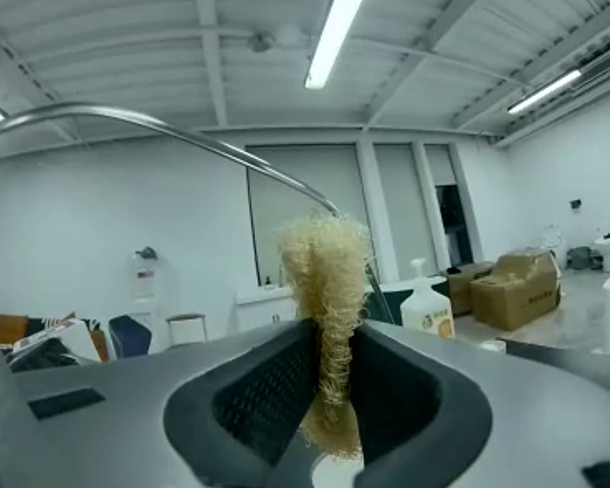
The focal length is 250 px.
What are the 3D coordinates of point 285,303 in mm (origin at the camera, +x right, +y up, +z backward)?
(-201, -597, -2527)

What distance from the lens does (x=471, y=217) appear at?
377.2 cm

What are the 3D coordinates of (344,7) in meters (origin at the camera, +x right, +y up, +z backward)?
(0.225, 1.541, -1.187)

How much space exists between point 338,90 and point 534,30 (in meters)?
2.48

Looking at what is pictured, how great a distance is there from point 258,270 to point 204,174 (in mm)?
1382

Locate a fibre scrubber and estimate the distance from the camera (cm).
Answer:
[331,263], 9.7 cm

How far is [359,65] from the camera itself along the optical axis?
89.02 inches

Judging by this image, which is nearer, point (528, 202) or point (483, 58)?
point (483, 58)

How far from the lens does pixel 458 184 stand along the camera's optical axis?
3923mm

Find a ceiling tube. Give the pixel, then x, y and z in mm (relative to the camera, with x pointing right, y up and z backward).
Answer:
(338, 25), at (201, 1533, -1351)

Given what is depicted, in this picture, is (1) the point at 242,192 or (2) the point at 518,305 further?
(1) the point at 242,192

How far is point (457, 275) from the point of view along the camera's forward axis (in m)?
2.80

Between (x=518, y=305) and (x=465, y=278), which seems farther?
(x=465, y=278)

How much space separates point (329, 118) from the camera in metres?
3.20

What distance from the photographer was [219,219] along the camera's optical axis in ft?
9.84

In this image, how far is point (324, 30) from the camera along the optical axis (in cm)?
140.2

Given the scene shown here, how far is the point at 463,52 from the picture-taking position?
6.334ft

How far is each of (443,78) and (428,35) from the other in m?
0.95

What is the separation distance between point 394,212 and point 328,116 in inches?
68.38
